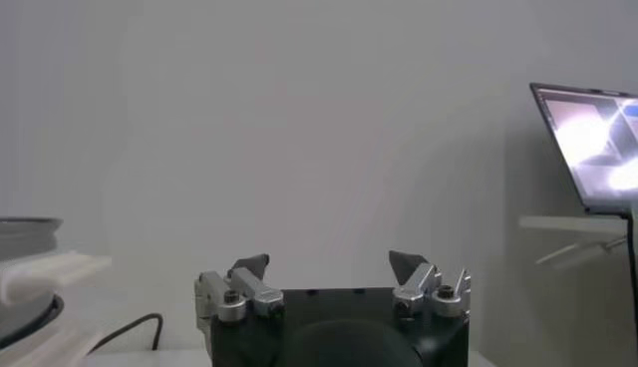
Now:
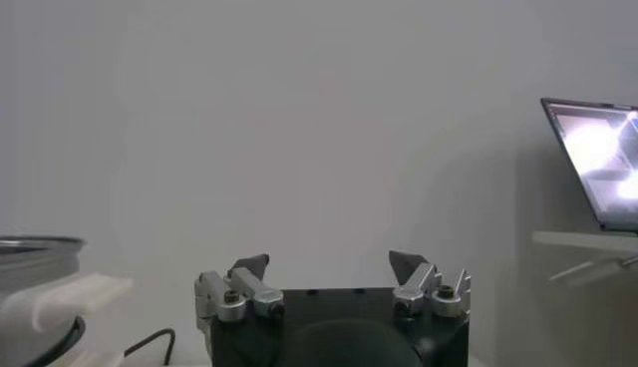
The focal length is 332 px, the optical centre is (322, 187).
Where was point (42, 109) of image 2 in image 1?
[22, 91]
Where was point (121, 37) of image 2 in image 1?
[103, 17]
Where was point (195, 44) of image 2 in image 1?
[181, 25]
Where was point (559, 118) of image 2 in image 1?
[548, 103]
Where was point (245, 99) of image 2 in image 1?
[232, 82]
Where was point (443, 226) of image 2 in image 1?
[431, 212]
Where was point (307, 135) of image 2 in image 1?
[295, 119]
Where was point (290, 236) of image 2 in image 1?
[278, 221]
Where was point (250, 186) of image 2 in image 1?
[238, 171]
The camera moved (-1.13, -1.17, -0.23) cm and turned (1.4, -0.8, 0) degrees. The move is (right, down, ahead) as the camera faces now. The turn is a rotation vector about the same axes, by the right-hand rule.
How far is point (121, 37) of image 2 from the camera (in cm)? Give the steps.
Same point in image 1: (103, 17)
Lens distortion: small
With the camera's turn undone = (103, 17) rotated by (-1.4, 0.8, 0) degrees = (112, 29)
Shift in x = 112 - 121 = -9 px, too small to triangulate
Depth: about 50.5 cm
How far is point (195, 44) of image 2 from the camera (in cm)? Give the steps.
Same point in image 1: (181, 25)
Lens distortion: small
With the camera's turn undone = (181, 25) rotated by (-1.4, 0.8, 0) degrees = (188, 36)
Shift in y = 36 - 44 = -8 px, too small to triangulate
Depth: about 52.0 cm
